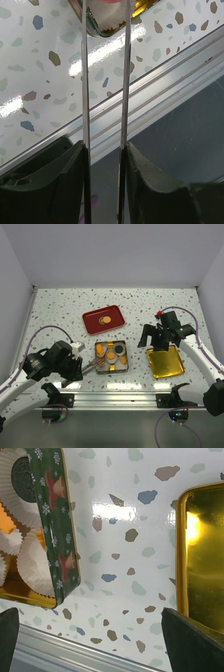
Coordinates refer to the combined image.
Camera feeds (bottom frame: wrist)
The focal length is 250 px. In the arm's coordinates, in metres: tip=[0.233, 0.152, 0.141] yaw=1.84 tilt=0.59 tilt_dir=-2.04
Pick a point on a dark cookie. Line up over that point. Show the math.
Dark cookie: pixel (22, 472)
Going straight down, the gripper lands at: (148, 546)
Error right in the picture ≈ -0.132 m
Error up in the picture ≈ 0.068 m
Picture right, in the arm's axes = (cos(yaw), sin(yaw)) = (cos(1.84), sin(1.84)) = (-0.266, 0.964)
Picture up, in the arm's axes = (-sin(yaw), cos(yaw)) = (-0.964, -0.266)
Move = error right · picture right + error up · picture up = -0.132 · (-0.266, 0.964) + 0.068 · (-0.964, -0.266) = (-0.030, -0.145) m
New position = tip + move = (0.233, 0.152) + (-0.030, -0.145) = (0.203, 0.007) m
Length of the move = √((-0.030)² + (-0.145)²) = 0.148 m
Already lined up (within 0.02 m)? 0.148 ≥ 0.02, so no
